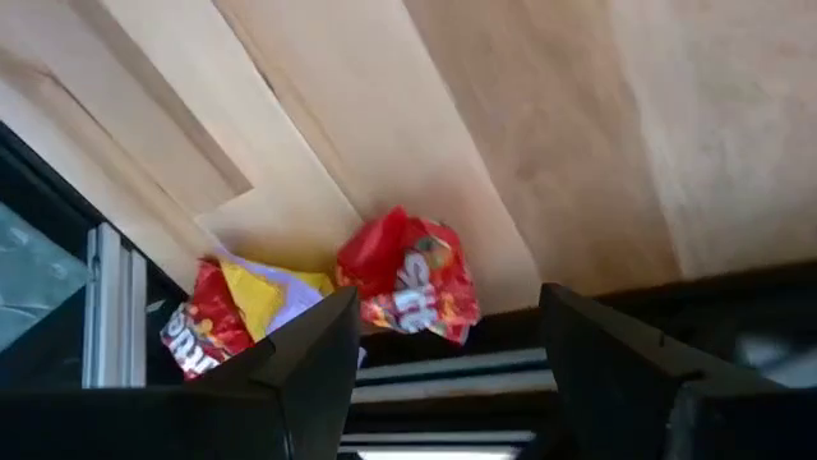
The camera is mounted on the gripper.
[request] The red candy packet at (401, 261) width?
A. 1.2 in
B. 2.0 in
C. 3.4 in
D. 5.7 in
[reply] B
[request] What's the depth to the red candy packet at (401, 261)?
A. 11.7 in
B. 5.3 in
[reply] B
